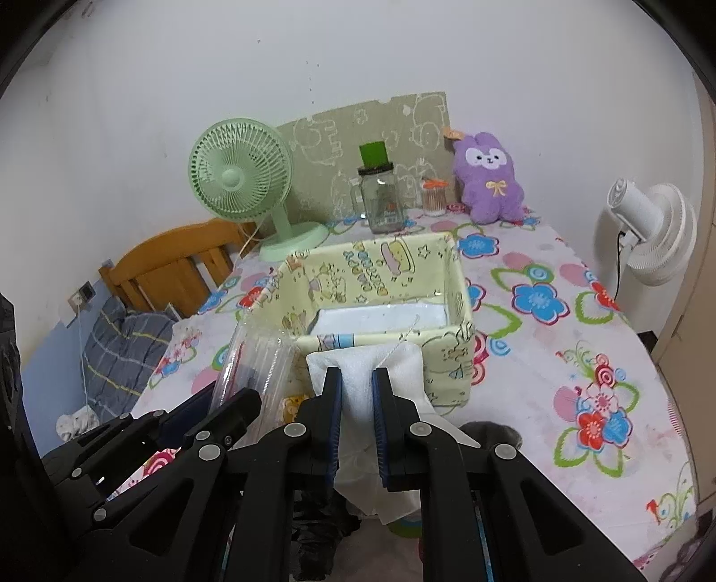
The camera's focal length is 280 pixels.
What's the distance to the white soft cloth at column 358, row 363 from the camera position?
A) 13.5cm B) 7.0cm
A)
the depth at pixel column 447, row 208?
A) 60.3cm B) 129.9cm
A)
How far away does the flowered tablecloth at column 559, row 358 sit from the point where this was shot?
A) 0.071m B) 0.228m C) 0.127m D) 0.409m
B)
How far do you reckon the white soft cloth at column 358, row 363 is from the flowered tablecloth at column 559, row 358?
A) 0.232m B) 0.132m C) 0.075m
A)
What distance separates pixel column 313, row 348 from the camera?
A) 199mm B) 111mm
A)
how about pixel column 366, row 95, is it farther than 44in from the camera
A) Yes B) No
B)
